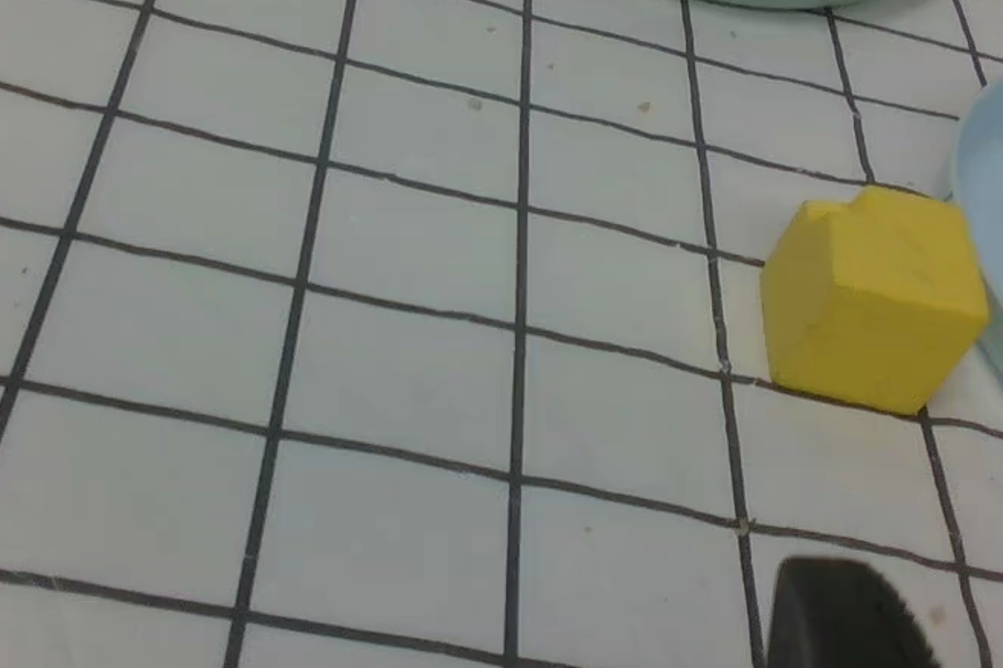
**What does the yellow block at (x=871, y=298) measure across?**
Approx. 0.055 metres.

**depth of the checked tablecloth at (x=83, y=359)**
Approx. 0.271 metres.

**Along the viewing direction, how far away is the yellow block at (x=871, y=298)?**
Approx. 0.299 metres.

**how far between the checked tablecloth at (x=83, y=359) and the yellow block at (x=871, y=298)**
Approx. 0.166 metres.

